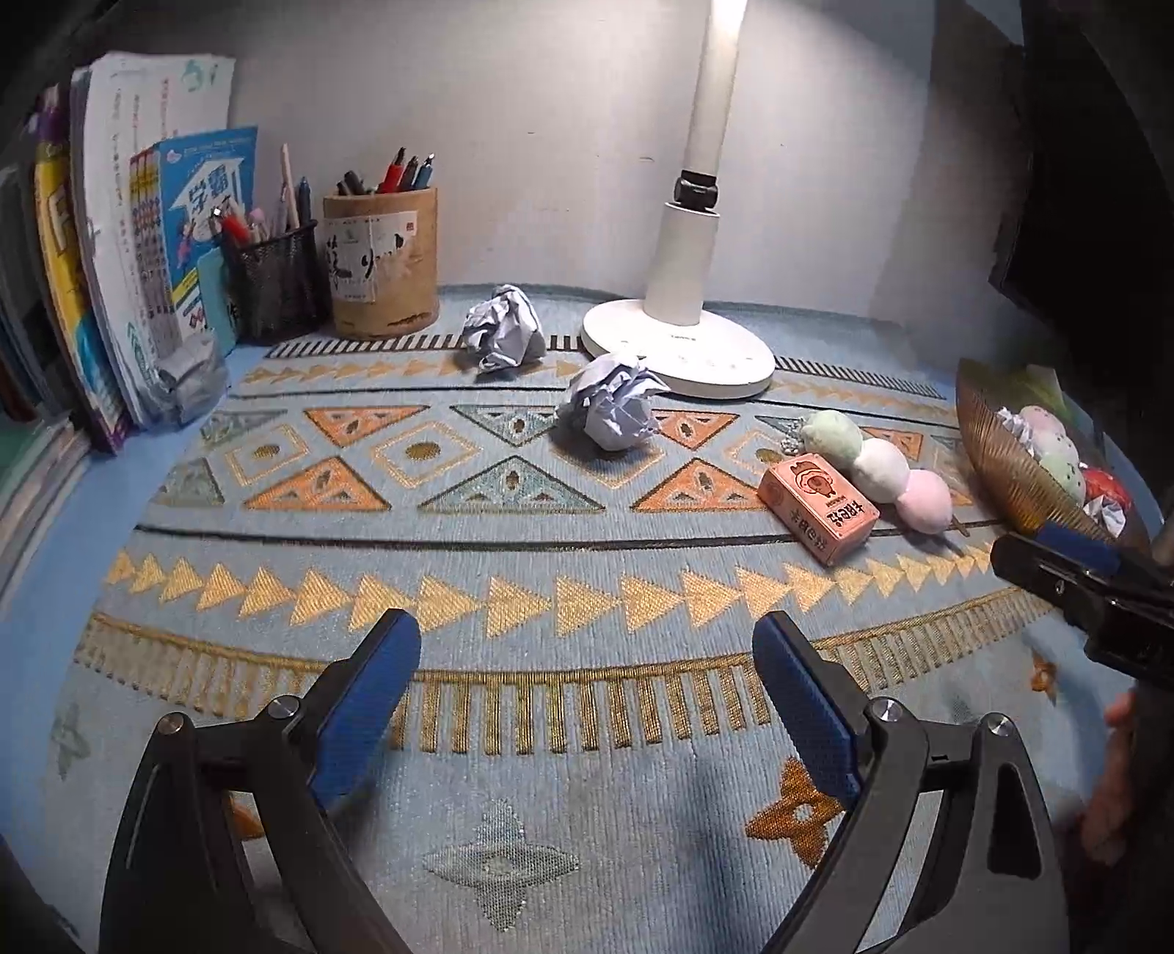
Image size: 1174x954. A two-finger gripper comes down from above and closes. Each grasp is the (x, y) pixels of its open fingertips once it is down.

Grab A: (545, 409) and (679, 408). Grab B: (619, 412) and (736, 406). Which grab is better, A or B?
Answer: A

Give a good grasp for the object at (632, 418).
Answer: [[539, 398], [687, 429]]

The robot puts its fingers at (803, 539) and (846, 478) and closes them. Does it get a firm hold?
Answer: No

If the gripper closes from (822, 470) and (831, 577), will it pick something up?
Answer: No

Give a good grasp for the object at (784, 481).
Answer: [[741, 485], [880, 544]]

